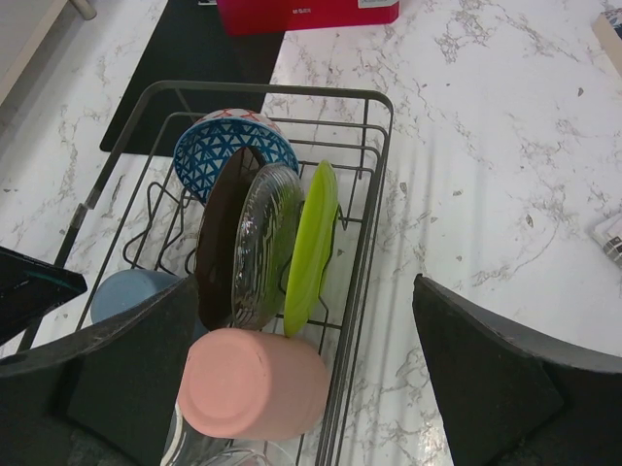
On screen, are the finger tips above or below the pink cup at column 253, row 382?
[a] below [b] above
[b]
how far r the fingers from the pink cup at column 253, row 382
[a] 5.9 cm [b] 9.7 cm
[b]
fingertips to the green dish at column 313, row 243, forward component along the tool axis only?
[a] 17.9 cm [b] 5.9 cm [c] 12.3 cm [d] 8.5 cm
[d]
